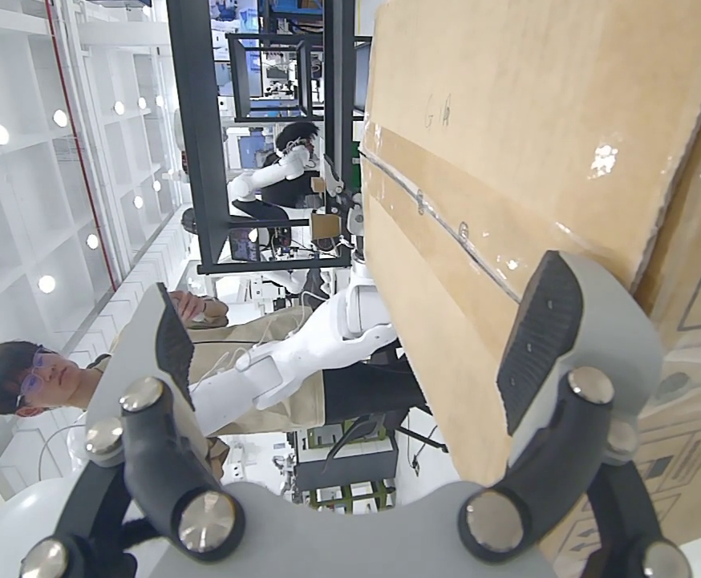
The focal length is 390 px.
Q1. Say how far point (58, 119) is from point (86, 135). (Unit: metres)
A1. 0.35m

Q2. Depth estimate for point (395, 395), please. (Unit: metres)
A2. 1.13m

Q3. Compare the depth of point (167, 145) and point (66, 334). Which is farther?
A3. point (167, 145)

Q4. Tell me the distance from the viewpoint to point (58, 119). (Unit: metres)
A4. 4.28m

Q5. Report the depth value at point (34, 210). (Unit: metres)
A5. 4.15m

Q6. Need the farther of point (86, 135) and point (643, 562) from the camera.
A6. point (86, 135)

